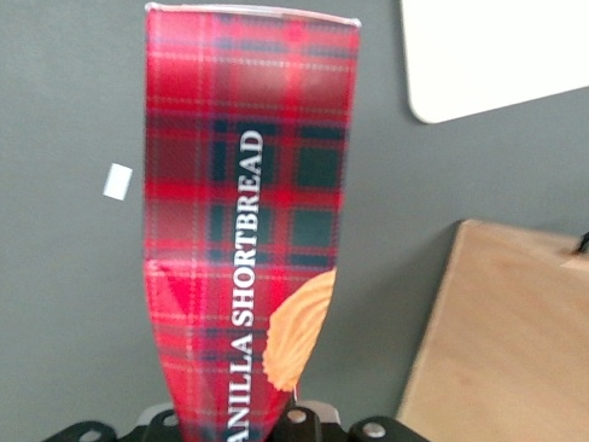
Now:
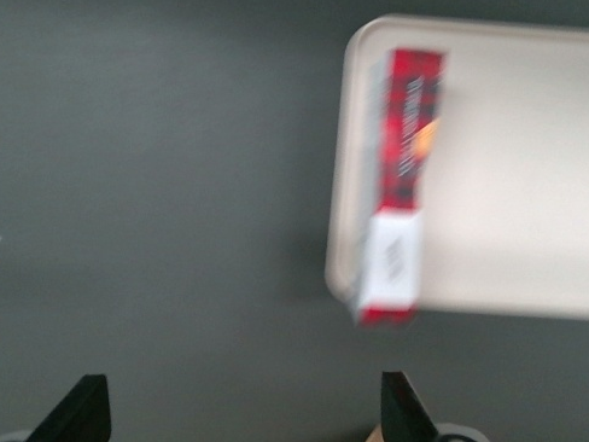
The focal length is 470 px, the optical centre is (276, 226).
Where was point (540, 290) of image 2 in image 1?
[558, 77]
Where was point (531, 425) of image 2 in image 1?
[565, 184]
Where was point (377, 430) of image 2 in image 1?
[466, 223]
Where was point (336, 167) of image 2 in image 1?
[398, 18]
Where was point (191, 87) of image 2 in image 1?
out of view
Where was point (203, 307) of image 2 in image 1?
hidden
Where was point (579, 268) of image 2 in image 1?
[583, 51]
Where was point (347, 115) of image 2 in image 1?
out of view
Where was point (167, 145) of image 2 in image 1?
hidden
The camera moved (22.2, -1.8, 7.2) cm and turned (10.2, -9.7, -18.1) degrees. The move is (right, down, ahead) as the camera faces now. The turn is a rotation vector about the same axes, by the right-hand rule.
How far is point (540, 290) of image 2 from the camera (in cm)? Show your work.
Same point in image 1: (558, 77)
Lens distortion: small
With the camera's turn undone = (558, 77) rotated by (-10.2, 9.7, 18.1) degrees = (694, 267)
Parallax in x = 694 − 540 = 154 px
Pixels from centre = 694 − 276 = 418 px
Depth = (focal length × move right − pixels from centre × move ahead) ÷ parallax = (470 × 22.2 − 418 × 7.2) ÷ 154 = (10434 − 3009.6) ÷ 154 = 7424.4 ÷ 154 = 48.2 cm
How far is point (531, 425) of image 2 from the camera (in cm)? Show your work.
Same point in image 1: (565, 184)
Lens distortion: small
With the camera's turn undone = (565, 184) rotated by (-10.2, 9.7, 18.1) degrees = (679, 387)
Parallax in x = 679 − 531 = 148 px
Pixels from centre = 679 − 276 = 403 px
Depth = (focal length × move right − pixels from centre × move ahead) ÷ parallax = (470 × 22.2 − 403 × 7.2) ÷ 148 = (10434 − 2901.6) ÷ 148 = 7532.4 ÷ 148 = 50.9 cm
